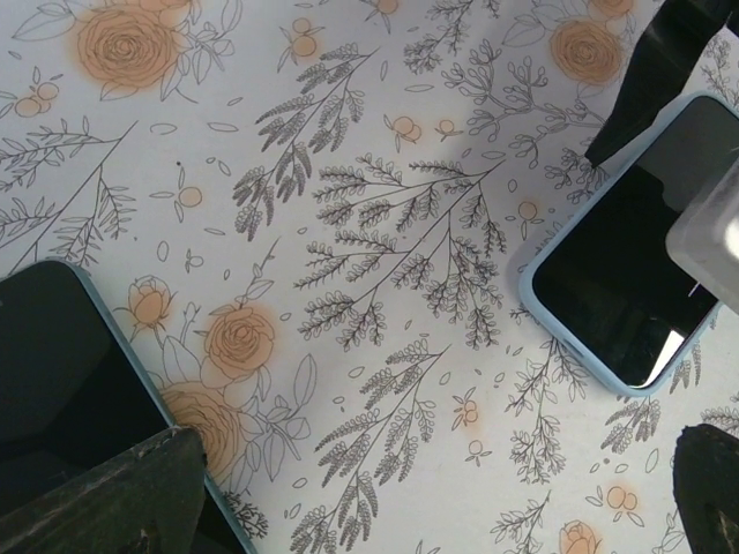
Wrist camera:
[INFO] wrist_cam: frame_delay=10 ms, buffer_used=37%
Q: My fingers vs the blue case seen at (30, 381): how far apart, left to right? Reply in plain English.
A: Roughly 5.8 in left.
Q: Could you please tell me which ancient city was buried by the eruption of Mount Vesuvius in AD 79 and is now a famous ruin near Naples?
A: The city was Pompeii, though nearby Herculaneum was buried as well.
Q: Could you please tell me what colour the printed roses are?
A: Soft orange or peach
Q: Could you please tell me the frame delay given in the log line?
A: 10 ms
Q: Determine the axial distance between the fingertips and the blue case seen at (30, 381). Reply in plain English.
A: About 2.8 in, forward only.
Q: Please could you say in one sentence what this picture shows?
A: It shows two dark-screened, phone-like devices on a pale floral-patterned surface, with parts of a gripper at the edges.
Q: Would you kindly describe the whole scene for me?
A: Two phone-like devices with dark screens and bluish edges lie on a pale surface printed with orange roses, berries and grey leafy sprigs. One is at the lower left and the other at the upper right, where a black piece and a translucent whitish object overlap it. Dark gripper fingers show at the lower left and right edges.
